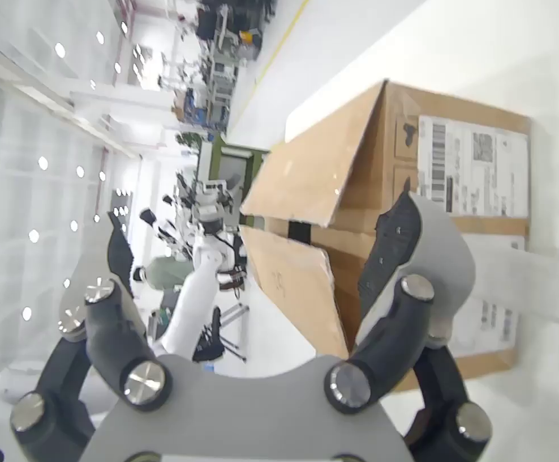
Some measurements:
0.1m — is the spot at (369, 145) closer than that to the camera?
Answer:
No.
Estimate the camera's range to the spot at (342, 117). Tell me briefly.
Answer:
0.24m from the camera.
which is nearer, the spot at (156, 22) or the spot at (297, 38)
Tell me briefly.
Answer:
The spot at (297, 38) is closer.
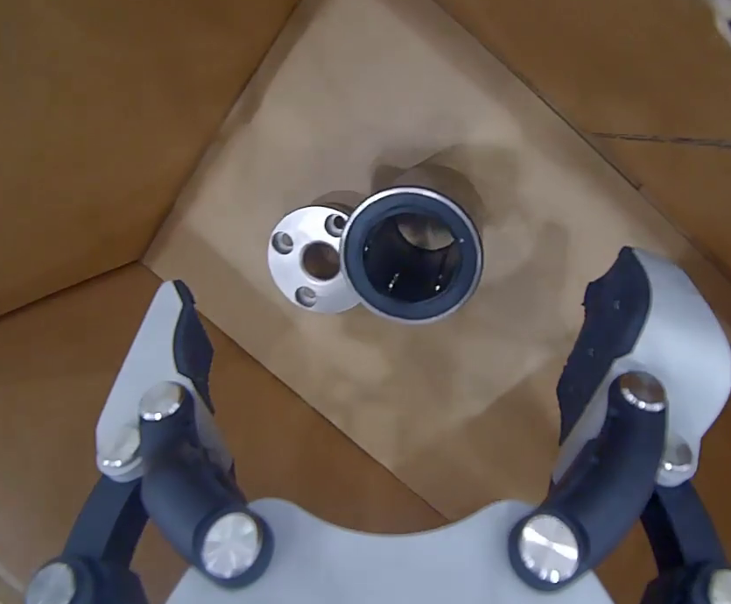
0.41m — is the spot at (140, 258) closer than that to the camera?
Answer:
Yes.
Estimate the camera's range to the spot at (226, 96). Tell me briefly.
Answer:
0.20m from the camera.
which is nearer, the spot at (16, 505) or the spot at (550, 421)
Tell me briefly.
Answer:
The spot at (16, 505) is closer.
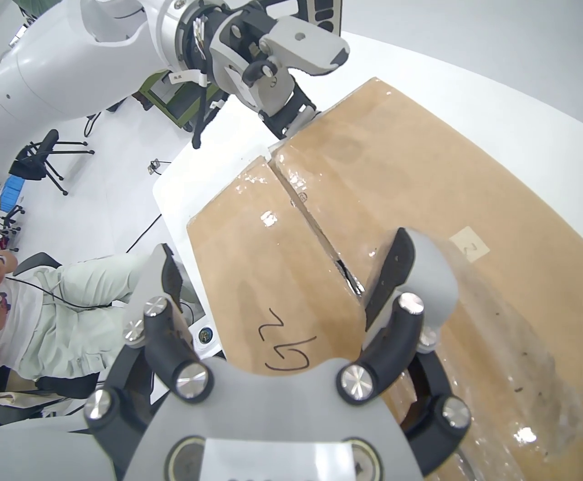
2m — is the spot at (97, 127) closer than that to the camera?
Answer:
No.
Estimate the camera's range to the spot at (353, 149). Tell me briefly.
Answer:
0.18m from the camera.
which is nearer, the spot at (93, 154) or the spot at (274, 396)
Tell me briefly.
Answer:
The spot at (274, 396) is closer.
